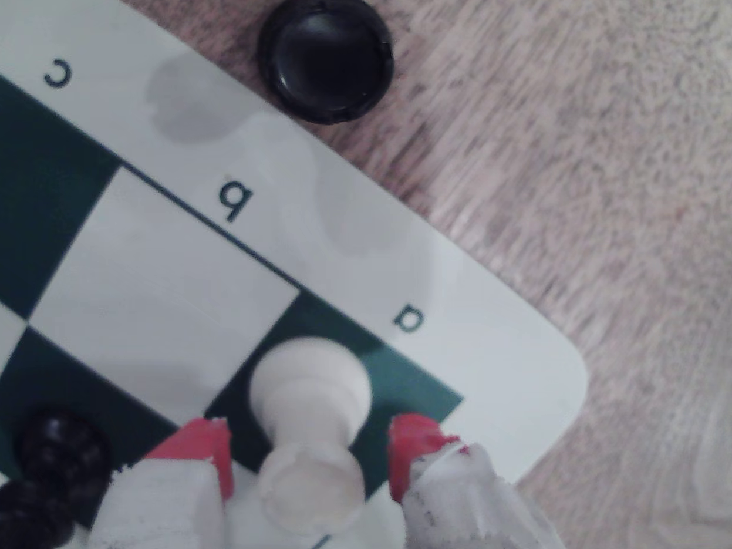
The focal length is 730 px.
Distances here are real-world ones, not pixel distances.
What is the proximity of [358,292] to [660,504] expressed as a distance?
9.1cm

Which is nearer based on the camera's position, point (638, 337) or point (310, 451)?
point (310, 451)

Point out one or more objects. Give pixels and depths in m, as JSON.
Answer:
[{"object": "cream rook", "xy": [309, 411], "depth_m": 0.114}]

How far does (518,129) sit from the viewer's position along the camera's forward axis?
0.118m

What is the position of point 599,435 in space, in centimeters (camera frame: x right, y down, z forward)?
(4.9, 3.3, 14.1)

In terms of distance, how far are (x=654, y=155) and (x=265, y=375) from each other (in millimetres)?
80

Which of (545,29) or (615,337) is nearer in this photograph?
(545,29)

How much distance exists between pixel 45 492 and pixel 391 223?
7.6 cm

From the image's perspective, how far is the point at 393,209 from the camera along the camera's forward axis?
0.120 m

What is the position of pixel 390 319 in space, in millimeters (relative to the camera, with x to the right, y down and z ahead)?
(4, 8, 127)

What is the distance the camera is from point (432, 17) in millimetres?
111

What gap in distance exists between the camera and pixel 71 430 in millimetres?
126

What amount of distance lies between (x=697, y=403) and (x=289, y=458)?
92 mm

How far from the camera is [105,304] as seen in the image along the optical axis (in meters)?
0.122

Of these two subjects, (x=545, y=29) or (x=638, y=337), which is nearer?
(x=545, y=29)

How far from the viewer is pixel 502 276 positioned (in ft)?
0.416

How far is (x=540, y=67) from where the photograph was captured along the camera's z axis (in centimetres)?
11.5

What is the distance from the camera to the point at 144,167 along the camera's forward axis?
115 millimetres
